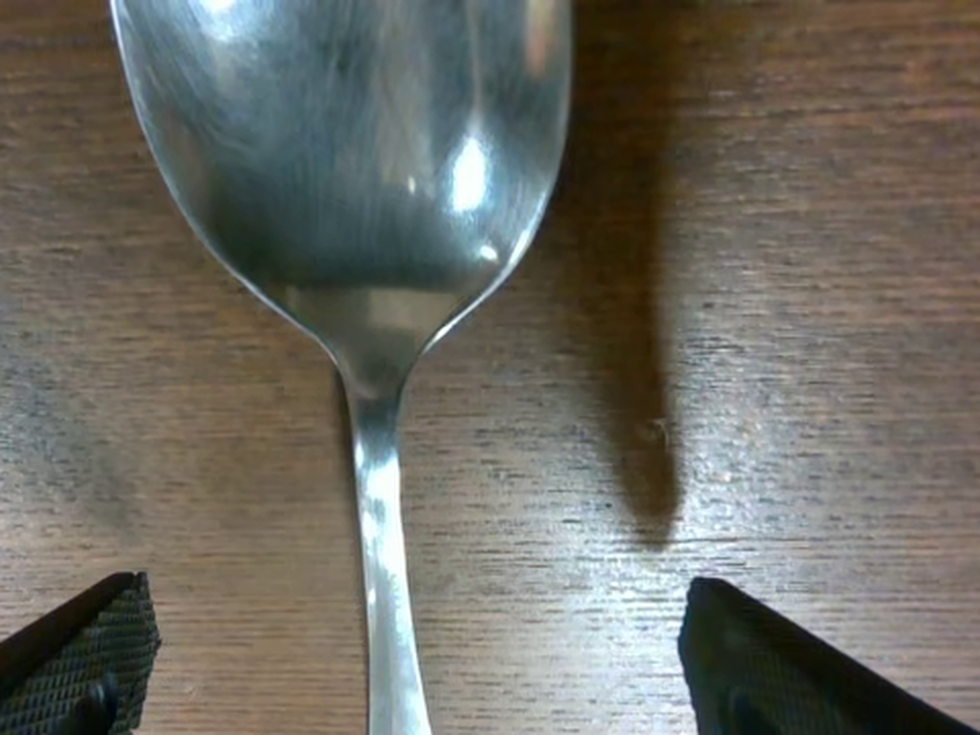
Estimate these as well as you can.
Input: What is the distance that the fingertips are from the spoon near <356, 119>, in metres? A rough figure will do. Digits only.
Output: 0.07
